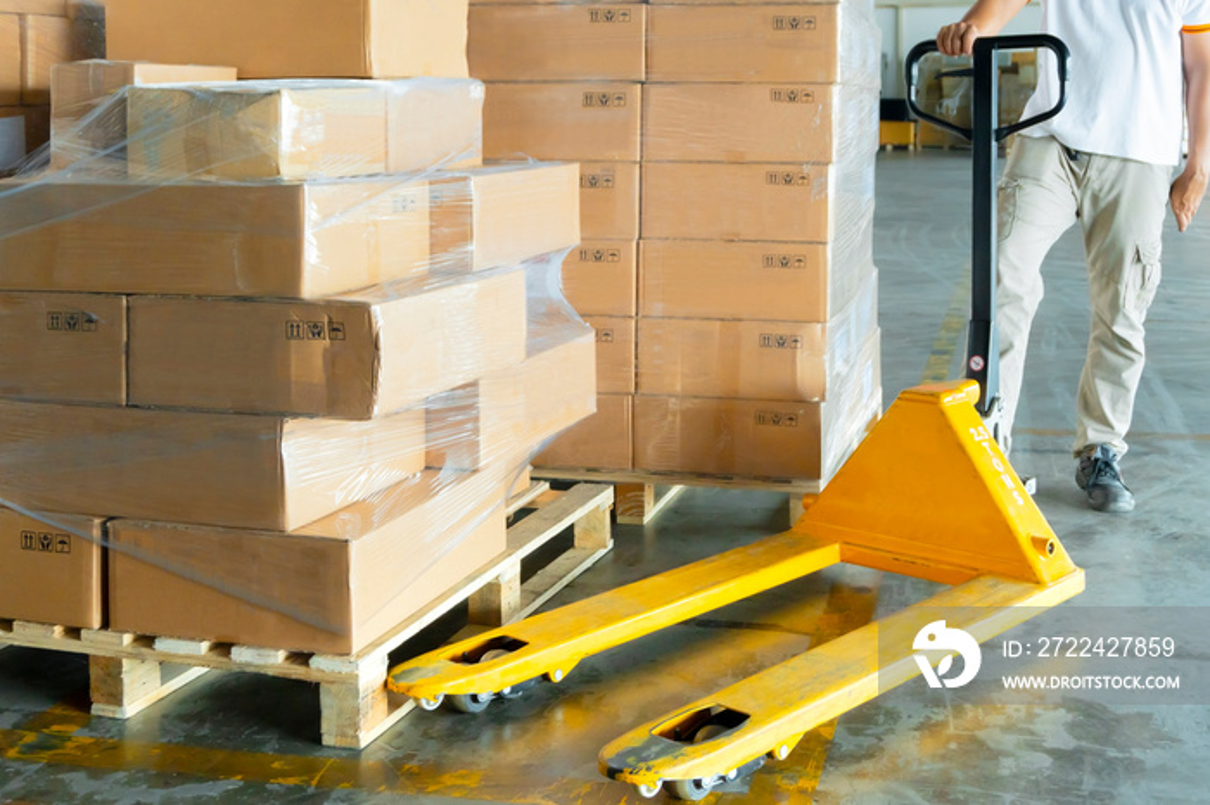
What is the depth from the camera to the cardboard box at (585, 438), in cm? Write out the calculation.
Opposite edges: (532, 462), (632, 462)
Real size across the line of sight ≈ 29.5 cm
Apparent size = 632 - 532 = 100 px
Focal length ≈ 1380 px
Depth = focal length × real size / apparent size = 1380 × 29.5 / 100 = 407.1 cm
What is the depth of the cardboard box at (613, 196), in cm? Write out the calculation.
Opposite edges: (609, 161), (609, 239)
Real size across the line of sight ≈ 22.4 cm
Apparent size = 239 - 161 = 78 px
Depth = focal length × real size / apparent size = 1380 × 22.4 / 78 = 396.3 cm
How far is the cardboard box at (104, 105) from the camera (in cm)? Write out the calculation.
Opposite edges: (49, 77), (237, 77)
Real size across the line of sight ≈ 35.8 cm
Apparent size = 237 - 49 = 188 px
Depth = focal length × real size / apparent size = 1380 × 35.8 / 188 = 262.8 cm
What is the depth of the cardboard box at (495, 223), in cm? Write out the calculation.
Opposite edges: (429, 218), (580, 218)
Real size across the line of sight ≈ 34.2 cm
Apparent size = 580 - 429 = 151 px
Depth = focal length × real size / apparent size = 1380 × 34.2 / 151 = 312.6 cm
